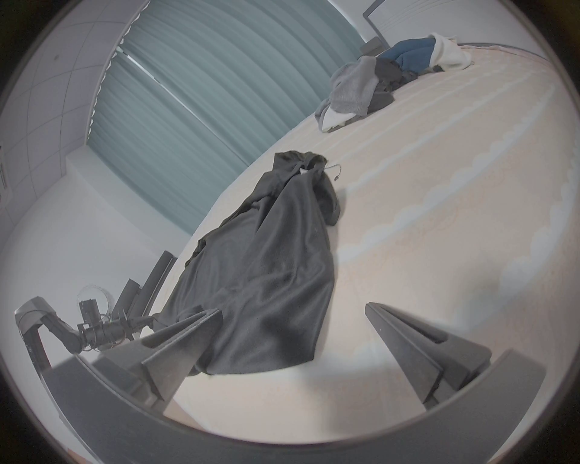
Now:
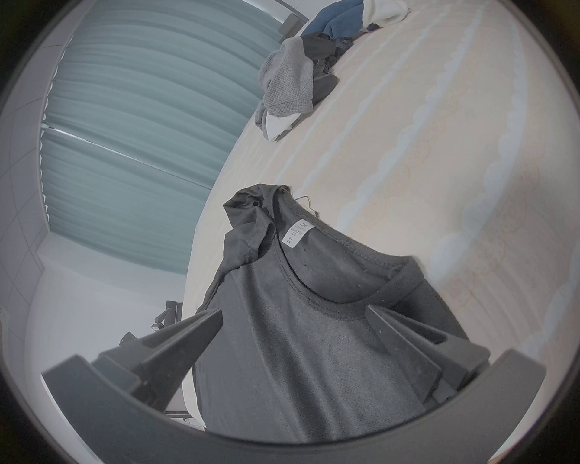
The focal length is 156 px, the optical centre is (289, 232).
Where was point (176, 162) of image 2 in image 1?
[227, 131]
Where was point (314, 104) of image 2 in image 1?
[369, 112]
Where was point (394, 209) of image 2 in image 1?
[402, 171]
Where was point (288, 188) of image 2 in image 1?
[326, 160]
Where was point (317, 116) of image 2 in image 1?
[367, 120]
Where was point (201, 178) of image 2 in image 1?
[244, 153]
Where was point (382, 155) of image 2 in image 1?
[404, 144]
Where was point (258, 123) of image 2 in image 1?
[317, 116]
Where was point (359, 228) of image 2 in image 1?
[373, 181]
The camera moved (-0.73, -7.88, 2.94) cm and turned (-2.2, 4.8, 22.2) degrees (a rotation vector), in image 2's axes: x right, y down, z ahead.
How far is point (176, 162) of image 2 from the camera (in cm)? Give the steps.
In image 1: (227, 131)
Lens distortion: too large to triangulate
Depth ≈ 120.4 cm
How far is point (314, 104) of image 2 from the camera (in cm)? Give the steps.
In image 1: (369, 112)
Lens distortion: too large to triangulate
Depth ≈ 22.9 cm
